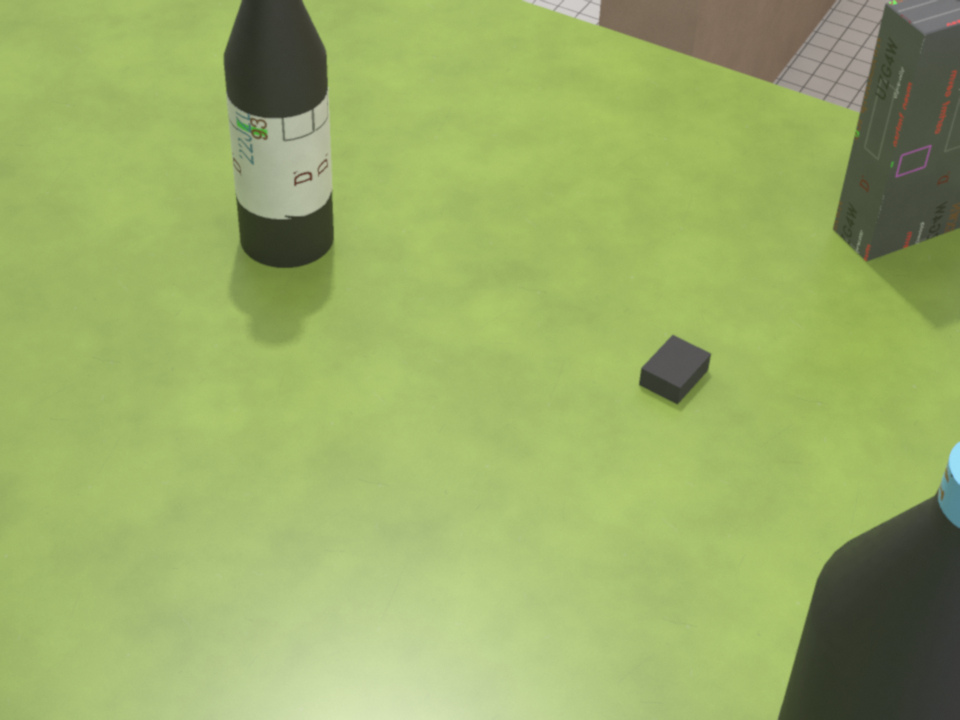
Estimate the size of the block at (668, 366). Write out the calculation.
Actual size ~ 3.1 cm
Endpoints: (651, 357), (698, 381)
Size in the image = sqrt((698 - 651)**2 + (381 - 357)**2) = 53 px
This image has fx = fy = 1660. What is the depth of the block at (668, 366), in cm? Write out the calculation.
Distance from the camera = focal length * actual size / size in the image = 1660 * 3.1 / 53 = 97.1 cm
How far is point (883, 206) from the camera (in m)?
1.030
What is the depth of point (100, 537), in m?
0.882
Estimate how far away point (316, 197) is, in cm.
101.2
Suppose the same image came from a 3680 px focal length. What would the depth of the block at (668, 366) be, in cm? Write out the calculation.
Distance from the camera = focal length * actual size / size in the image = 3680 * 3.1 / 53 = 215.2 cm
